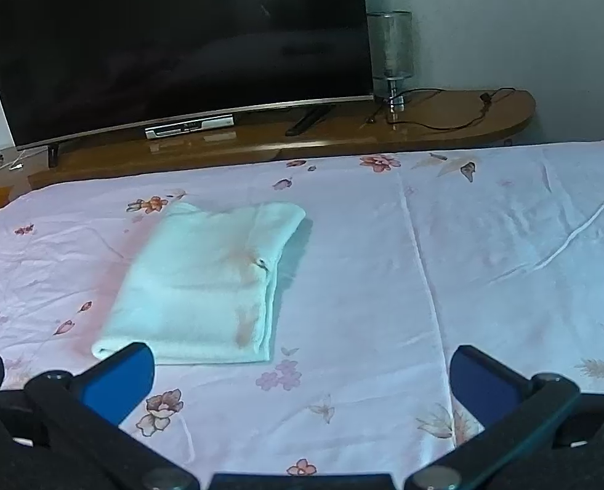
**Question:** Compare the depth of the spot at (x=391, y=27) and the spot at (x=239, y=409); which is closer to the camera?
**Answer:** The spot at (x=239, y=409)

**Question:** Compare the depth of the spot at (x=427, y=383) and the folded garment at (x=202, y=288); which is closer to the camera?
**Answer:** The spot at (x=427, y=383)

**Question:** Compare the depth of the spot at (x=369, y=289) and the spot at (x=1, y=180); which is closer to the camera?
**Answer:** The spot at (x=369, y=289)

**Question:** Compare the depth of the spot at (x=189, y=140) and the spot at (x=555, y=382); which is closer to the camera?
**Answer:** The spot at (x=555, y=382)

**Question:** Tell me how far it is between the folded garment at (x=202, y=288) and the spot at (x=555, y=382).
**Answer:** 44.0 cm

